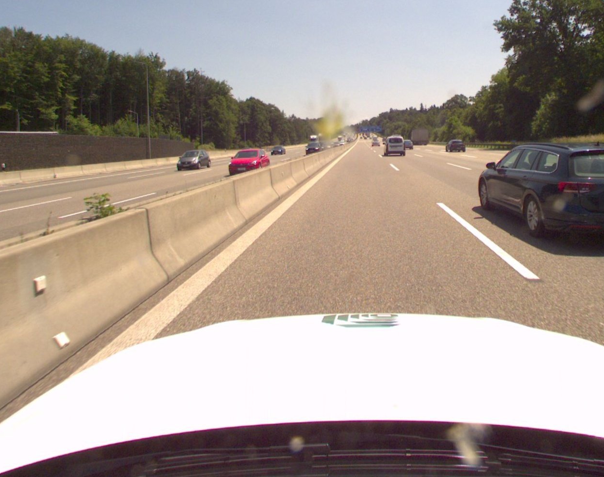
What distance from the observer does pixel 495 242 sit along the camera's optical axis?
21.7 ft

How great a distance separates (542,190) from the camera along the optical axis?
21.0ft

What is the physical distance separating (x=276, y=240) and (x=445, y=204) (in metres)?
4.75

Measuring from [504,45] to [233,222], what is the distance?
6931 cm

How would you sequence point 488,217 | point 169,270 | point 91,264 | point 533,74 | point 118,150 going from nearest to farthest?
point 91,264 → point 169,270 → point 488,217 → point 118,150 → point 533,74

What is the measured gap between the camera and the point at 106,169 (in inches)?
1738

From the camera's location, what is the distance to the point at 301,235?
764 centimetres

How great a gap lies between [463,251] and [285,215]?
4180mm

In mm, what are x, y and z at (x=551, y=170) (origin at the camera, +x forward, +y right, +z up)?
(6574, 3726, 960)

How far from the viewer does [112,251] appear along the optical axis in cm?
472

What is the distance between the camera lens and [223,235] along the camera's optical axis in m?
7.48

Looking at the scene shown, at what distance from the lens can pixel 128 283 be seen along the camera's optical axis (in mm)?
4748

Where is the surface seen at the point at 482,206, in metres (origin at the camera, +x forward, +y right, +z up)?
(10.09, 4.02, 0.67)

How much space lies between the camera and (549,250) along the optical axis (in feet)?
19.9

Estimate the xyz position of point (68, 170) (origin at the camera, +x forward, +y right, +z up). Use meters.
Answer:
(38.73, -18.12, 5.48)

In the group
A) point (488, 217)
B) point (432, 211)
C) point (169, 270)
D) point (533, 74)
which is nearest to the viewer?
point (169, 270)

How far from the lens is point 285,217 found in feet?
30.7

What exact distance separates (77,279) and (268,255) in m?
2.64

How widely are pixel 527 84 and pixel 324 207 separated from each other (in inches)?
2733

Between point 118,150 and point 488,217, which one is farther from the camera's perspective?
point 118,150

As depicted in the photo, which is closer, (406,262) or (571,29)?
(406,262)

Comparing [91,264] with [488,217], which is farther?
[488,217]

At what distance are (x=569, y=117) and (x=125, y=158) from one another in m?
58.7
